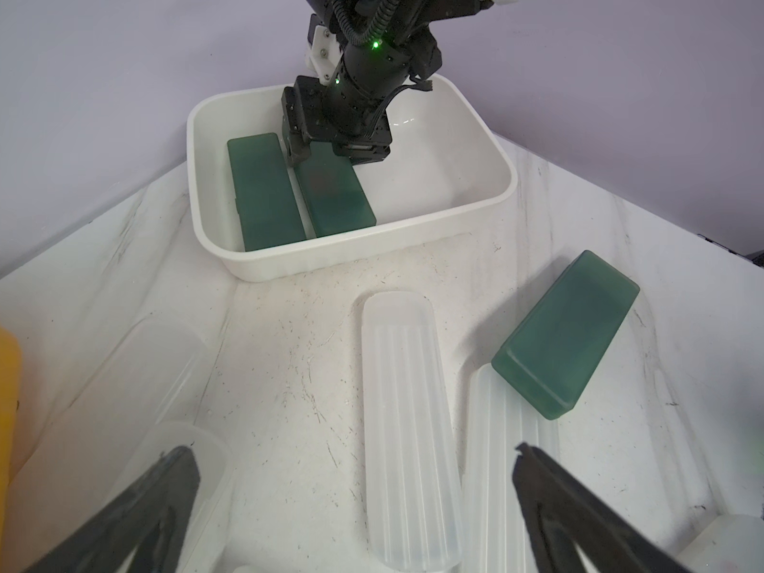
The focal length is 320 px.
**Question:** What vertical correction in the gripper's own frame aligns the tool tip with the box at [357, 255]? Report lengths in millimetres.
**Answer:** down 50 millimeters

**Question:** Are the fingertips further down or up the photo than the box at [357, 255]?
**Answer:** down

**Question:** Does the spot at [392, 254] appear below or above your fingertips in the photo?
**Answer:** above

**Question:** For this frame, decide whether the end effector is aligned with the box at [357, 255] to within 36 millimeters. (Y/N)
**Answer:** N

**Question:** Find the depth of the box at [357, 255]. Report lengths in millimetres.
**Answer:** 361 millimeters

